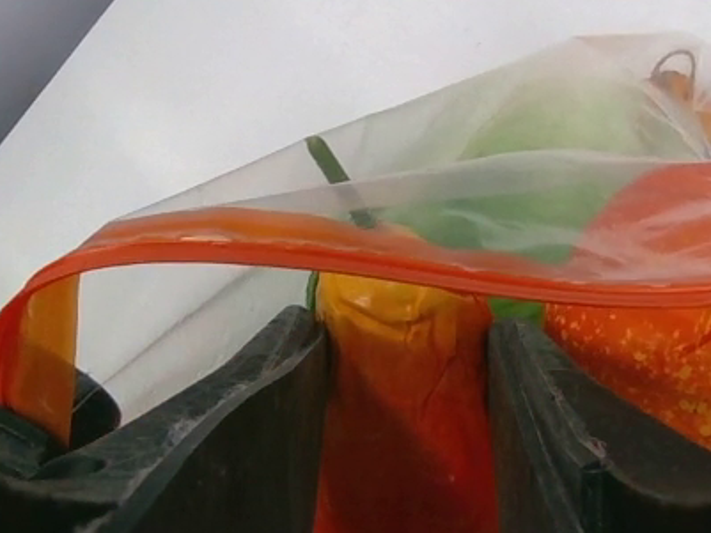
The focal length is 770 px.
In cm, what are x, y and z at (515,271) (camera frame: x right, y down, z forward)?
(2.6, 0.1, 12.1)

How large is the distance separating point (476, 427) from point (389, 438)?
0.015m

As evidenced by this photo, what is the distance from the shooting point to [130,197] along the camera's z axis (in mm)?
486

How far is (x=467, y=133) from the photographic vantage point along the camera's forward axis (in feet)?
1.170

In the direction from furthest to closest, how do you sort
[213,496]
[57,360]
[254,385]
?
[57,360] → [254,385] → [213,496]

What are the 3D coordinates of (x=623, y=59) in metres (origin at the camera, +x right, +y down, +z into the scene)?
(0.122, -0.094, 0.334)

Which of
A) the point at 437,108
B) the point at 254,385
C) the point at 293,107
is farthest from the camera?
the point at 293,107

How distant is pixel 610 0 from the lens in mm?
348

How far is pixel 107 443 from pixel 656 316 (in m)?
0.088

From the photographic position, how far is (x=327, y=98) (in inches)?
16.69

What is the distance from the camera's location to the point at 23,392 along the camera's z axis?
121 mm

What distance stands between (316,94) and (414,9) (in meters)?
0.071

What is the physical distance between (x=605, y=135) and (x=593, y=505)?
28.2cm

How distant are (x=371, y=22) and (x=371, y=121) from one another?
0.067 m

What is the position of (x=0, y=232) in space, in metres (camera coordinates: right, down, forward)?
(-0.242, -0.024, 0.547)

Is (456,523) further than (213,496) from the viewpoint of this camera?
Yes

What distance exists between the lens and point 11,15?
0.571 m

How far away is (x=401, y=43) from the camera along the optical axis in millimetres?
408

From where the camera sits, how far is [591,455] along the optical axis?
77 mm

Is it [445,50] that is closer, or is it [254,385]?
[254,385]

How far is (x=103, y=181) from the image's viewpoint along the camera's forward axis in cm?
50.4

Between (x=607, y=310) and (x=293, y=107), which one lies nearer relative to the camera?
(x=607, y=310)

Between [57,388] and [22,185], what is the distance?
47.0 cm
